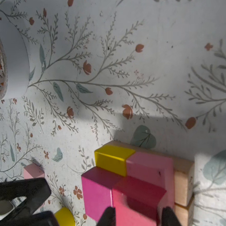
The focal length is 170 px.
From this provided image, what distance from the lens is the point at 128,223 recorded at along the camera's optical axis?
0.102 meters

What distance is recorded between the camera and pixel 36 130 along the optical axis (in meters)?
0.255

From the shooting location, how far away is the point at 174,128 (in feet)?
0.388

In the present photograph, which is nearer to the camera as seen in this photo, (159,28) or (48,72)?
(159,28)

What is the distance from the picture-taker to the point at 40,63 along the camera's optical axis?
0.708ft

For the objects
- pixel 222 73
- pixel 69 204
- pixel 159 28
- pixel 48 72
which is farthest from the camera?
pixel 69 204

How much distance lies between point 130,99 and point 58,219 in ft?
0.599

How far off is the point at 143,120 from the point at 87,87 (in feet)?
0.213

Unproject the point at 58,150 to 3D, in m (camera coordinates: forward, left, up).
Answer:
(0.227, 0.065, -0.044)

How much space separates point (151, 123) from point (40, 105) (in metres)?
0.159

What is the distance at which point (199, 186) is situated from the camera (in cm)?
11.3

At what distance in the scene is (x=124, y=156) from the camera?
11.9 centimetres

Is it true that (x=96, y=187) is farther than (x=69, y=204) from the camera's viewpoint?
No

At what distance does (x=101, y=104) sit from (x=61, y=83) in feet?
0.195

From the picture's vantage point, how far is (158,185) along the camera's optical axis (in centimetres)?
10.0

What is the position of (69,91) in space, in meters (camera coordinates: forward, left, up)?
(0.191, 0.044, 0.021)

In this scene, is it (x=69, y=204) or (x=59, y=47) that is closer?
(x=59, y=47)

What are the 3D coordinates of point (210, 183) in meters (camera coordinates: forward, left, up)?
(0.108, -0.066, -0.045)

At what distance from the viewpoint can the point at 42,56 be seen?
211 millimetres

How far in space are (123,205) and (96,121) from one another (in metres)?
0.085

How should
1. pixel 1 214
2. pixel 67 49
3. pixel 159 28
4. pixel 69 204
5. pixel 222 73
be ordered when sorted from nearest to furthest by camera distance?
pixel 222 73 → pixel 159 28 → pixel 67 49 → pixel 69 204 → pixel 1 214

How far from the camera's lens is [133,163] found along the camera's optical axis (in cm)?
11.1

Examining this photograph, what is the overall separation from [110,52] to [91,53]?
0.072 feet
